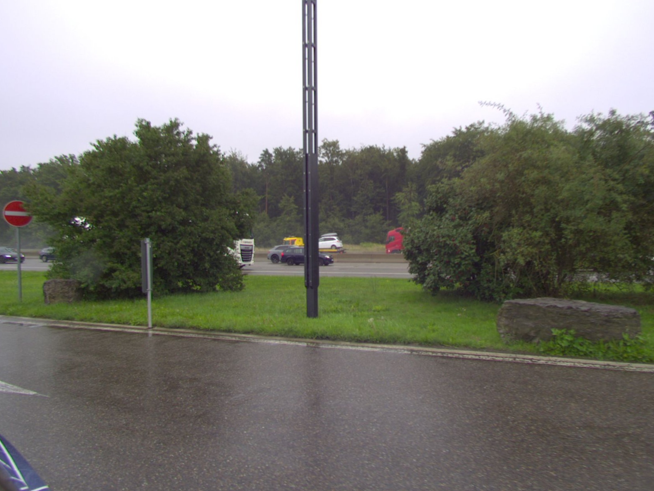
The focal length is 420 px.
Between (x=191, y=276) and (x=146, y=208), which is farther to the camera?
(x=191, y=276)

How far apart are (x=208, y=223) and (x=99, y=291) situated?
350 centimetres

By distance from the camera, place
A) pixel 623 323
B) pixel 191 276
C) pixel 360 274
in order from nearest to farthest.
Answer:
pixel 623 323, pixel 191 276, pixel 360 274

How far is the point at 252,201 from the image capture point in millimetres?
14962

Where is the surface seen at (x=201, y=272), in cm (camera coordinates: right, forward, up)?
(-401, 1337, -83)

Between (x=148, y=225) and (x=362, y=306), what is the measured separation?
22.7 ft

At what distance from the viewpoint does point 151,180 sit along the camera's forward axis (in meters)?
11.7

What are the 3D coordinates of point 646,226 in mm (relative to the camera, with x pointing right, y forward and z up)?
(6544, 8372, 376)

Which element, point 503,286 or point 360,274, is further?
point 360,274

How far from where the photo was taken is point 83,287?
10.9m

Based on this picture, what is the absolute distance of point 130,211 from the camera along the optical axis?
12145mm

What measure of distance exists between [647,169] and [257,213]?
445 inches

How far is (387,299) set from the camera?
426 inches

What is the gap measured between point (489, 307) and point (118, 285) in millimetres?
9484

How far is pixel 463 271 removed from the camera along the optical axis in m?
8.58

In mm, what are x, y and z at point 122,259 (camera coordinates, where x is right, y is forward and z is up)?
(-5840, 11966, -373)

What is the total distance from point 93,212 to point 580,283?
12.1m

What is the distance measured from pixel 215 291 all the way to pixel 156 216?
328 centimetres

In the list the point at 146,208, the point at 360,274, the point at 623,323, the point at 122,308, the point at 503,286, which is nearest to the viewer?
the point at 623,323

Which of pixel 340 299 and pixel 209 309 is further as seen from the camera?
pixel 340 299

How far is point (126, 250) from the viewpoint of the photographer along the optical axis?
11.5 meters

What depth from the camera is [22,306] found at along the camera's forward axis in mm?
11544

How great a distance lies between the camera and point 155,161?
12322 millimetres
